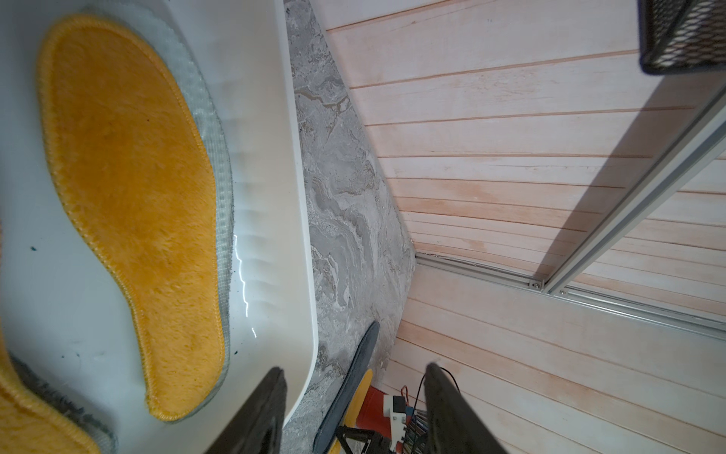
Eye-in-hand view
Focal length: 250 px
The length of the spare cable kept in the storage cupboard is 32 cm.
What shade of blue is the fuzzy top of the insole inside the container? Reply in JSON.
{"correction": "The fuzzy top of the insole is not blue", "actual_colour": "orange-yellow"}
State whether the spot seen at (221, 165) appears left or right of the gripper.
left
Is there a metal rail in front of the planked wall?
Yes, a metal rail runs in front of the planked wall.
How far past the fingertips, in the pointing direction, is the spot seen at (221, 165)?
125 millimeters
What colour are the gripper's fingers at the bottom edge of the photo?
The gripper's fingers are black.
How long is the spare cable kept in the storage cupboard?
The spare cable is 32 cm long.
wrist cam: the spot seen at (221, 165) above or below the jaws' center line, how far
up 45 millimeters
